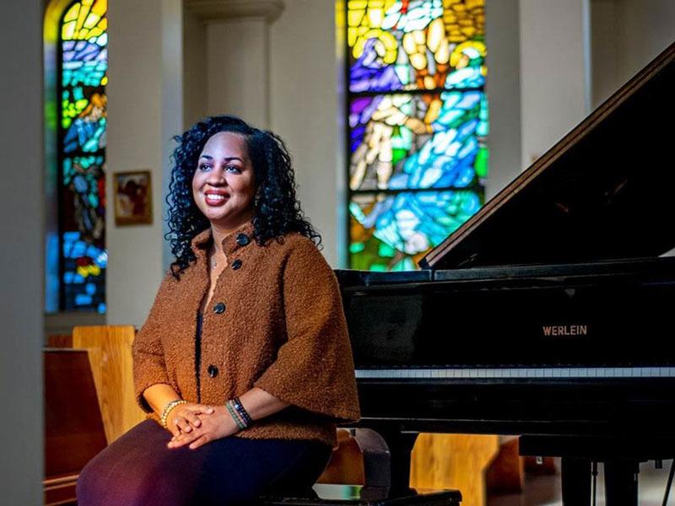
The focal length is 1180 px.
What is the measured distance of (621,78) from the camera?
9.62 m

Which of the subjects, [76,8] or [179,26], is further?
[76,8]

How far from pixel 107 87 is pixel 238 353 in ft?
21.7

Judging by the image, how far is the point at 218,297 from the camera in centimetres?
245

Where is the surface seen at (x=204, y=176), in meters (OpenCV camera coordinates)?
(-0.29, -0.16, 2.53)

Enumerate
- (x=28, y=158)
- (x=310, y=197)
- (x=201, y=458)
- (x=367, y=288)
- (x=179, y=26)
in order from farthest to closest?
(x=310, y=197) → (x=179, y=26) → (x=367, y=288) → (x=201, y=458) → (x=28, y=158)

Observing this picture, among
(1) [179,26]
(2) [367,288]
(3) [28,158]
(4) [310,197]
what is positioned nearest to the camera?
(3) [28,158]

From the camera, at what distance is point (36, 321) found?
3.15 ft

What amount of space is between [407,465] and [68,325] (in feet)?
23.7

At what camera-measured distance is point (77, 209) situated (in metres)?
10.9

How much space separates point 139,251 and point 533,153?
9.72ft

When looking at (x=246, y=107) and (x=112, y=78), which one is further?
(x=246, y=107)

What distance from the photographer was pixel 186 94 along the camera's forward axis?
10.1 m

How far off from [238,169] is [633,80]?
1.60 meters

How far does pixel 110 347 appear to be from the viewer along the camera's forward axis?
17.4ft

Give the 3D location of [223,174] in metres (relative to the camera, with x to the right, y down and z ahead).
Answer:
(-0.25, -0.17, 2.53)

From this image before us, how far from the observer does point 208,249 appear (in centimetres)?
260

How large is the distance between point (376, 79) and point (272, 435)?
869cm

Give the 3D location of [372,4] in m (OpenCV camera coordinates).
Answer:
(0.32, -2.29, 10.84)

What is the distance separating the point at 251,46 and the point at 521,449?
300 inches

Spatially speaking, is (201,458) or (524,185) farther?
(524,185)

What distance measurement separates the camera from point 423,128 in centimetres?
1065

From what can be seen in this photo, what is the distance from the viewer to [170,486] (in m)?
2.22
